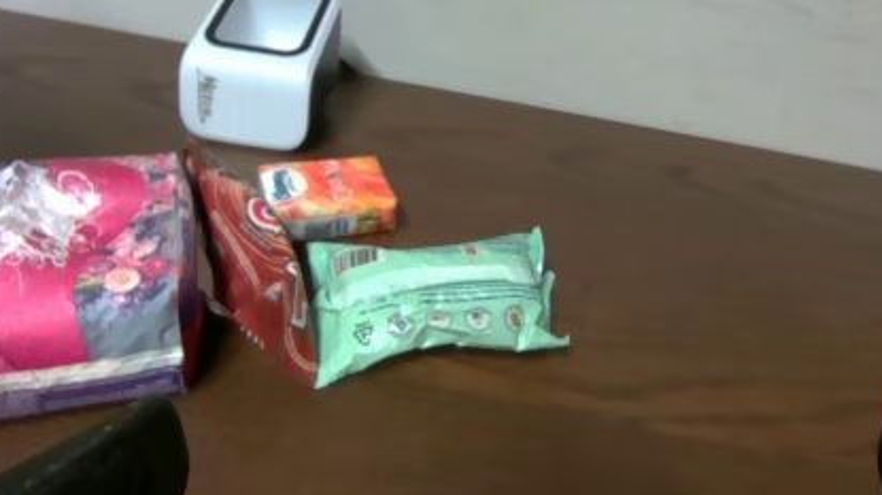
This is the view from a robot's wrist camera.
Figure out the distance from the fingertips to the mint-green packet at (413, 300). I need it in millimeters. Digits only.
232
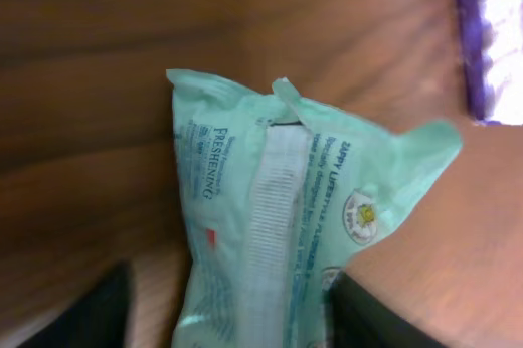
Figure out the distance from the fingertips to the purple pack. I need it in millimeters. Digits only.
262
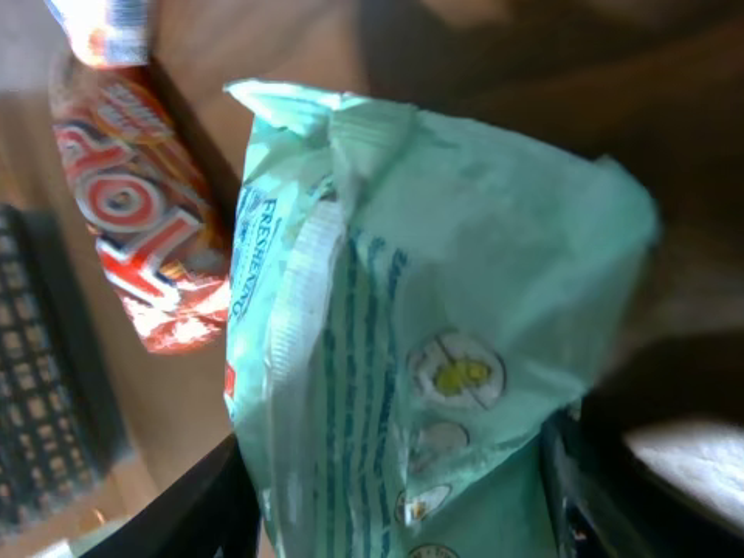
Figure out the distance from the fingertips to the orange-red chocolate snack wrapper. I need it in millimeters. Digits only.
132
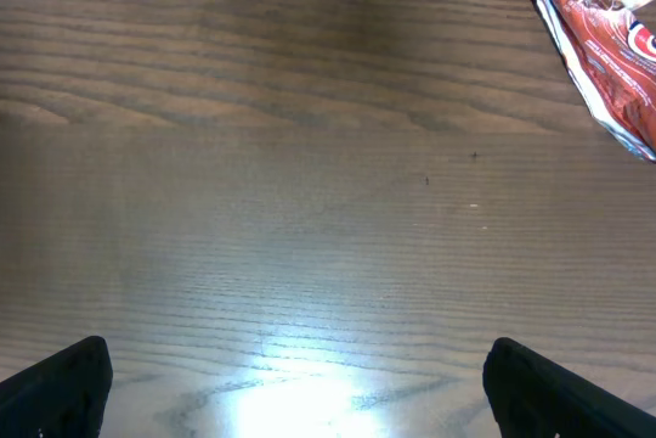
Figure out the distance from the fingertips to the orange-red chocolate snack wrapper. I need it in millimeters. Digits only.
320
